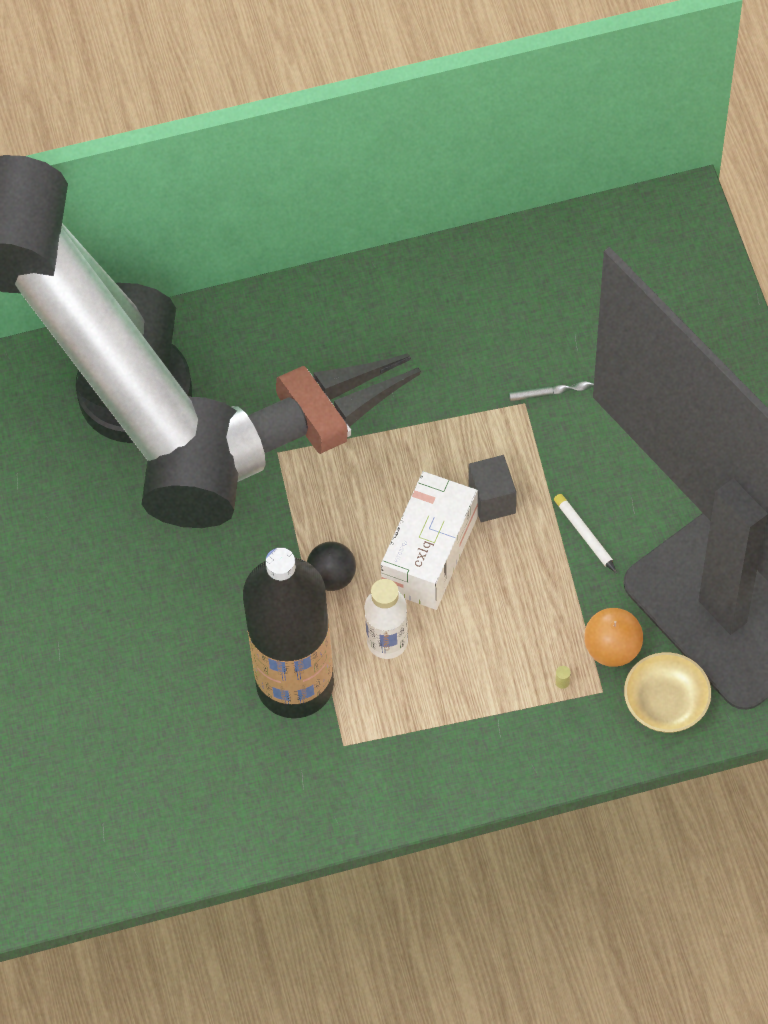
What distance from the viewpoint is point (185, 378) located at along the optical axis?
3608mm

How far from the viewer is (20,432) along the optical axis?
362.0 centimetres

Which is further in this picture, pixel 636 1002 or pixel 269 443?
pixel 636 1002

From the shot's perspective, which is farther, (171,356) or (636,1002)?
(636,1002)

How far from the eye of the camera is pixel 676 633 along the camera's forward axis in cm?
347.1

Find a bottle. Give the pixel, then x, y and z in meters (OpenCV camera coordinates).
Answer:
[289,635], at (-0.100, 0.131, 3.249)

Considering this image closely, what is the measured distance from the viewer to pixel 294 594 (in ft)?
10.547

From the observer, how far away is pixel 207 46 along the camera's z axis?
187.81 inches

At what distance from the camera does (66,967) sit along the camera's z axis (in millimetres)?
4093

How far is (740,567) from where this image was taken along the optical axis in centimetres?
331.9

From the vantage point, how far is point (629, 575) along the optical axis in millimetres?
3505

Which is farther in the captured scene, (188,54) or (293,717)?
(188,54)

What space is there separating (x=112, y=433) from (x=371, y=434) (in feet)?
0.995

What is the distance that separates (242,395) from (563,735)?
57.3 cm

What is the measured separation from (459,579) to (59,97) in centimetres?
152.7

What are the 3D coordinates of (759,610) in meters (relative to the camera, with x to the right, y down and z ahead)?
(0.425, 0.112, 3.481)

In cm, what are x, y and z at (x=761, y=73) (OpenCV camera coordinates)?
(58.0, -67.4, 472.3)

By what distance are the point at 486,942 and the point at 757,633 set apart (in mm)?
815
